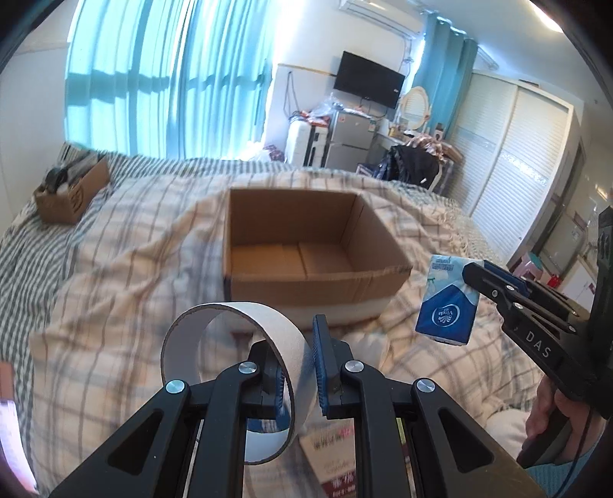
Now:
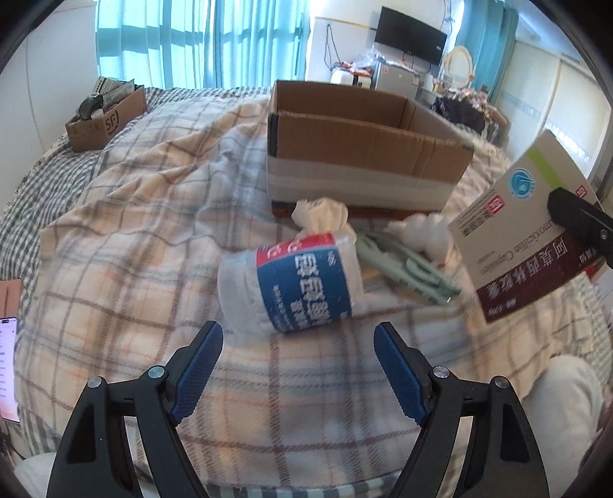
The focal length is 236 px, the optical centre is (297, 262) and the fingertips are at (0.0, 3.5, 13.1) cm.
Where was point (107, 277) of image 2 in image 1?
[107, 398]
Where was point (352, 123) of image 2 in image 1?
[297, 280]
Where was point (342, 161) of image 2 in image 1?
[288, 305]
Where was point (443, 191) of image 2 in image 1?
[382, 302]
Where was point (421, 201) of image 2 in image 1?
[362, 313]
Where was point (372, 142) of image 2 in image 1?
[314, 289]
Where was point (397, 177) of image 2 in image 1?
[338, 305]
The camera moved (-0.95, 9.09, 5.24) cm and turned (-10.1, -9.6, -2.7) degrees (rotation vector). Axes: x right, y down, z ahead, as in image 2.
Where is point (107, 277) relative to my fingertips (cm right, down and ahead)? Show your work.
Match in image 1: (107, 398)
Lens distortion: too large to triangulate
Depth: about 16.1 cm
Right of the camera: about -17.1 cm
Down from the camera: about 1.4 cm
From the fingertips = (right, down, depth) - fingertips = (-17.1, 1.4, 16.1) - (0.0, 3.5, 13.1) = (-17.1, -2.1, 3.0) cm
Would the fingertips close on that exact spot? no
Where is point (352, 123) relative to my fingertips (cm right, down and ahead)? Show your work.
Match in image 1: (297, 280)
Lens distortion: too large to triangulate
Depth: about 16.4 cm
Right of the camera: about 4.5 cm
Down from the camera: about -11.3 cm
From the fingertips = (right, down, depth) - fingertips = (4.5, -11.3, 16.4) - (0.0, 3.5, 13.1) = (4.5, -14.8, 3.3) cm
Would the fingertips close on that exact spot? no
